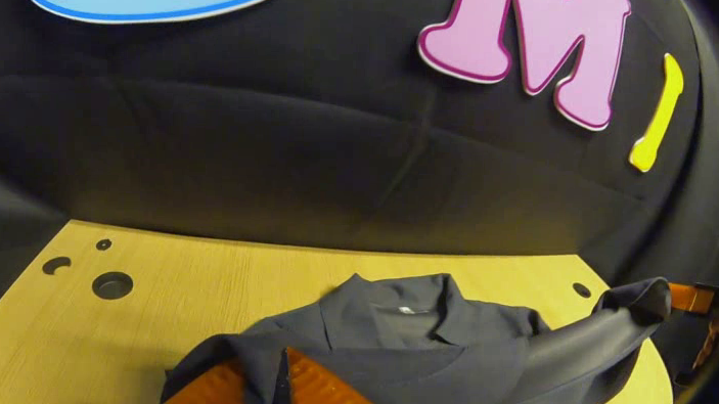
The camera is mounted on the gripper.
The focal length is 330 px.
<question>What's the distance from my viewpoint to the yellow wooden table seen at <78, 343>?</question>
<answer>~216 millimetres</answer>
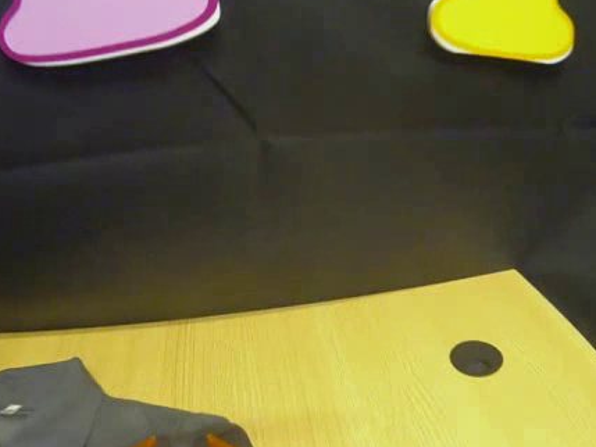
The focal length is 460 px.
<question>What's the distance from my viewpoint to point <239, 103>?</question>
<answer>~312 millimetres</answer>
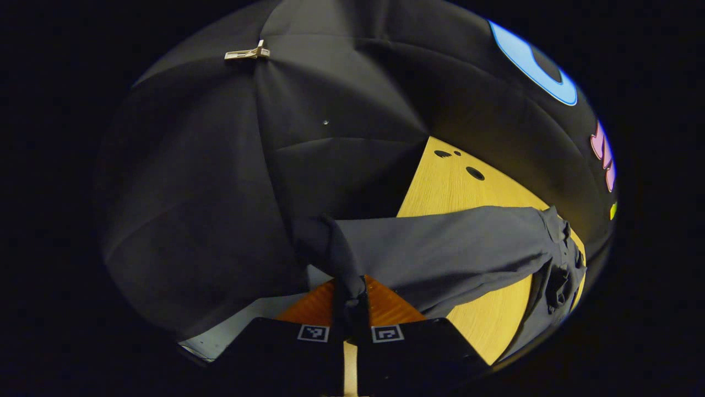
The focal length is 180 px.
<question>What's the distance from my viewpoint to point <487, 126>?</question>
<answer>~306 millimetres</answer>
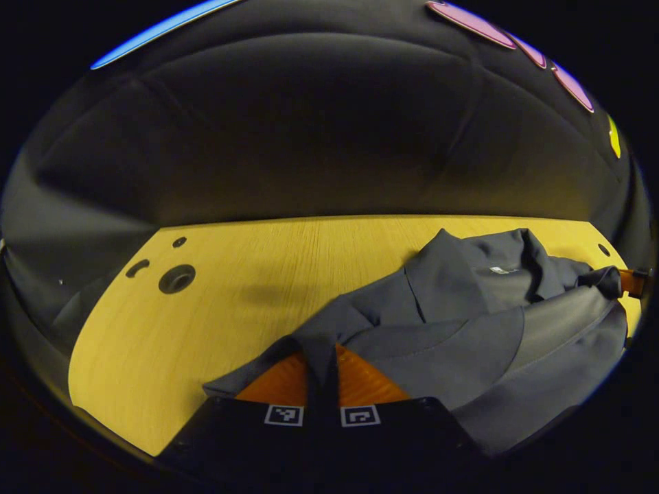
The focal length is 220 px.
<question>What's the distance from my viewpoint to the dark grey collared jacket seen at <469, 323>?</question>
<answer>~154 millimetres</answer>
